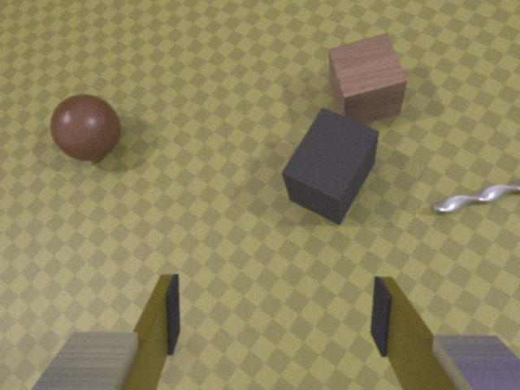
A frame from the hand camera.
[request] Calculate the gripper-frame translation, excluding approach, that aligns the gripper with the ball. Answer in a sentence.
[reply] Shift 11cm to the left and 4cm up.
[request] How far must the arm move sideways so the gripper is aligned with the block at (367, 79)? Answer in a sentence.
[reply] That's 6cm to the right.
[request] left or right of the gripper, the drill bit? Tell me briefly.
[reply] Right, as far as I can tell.
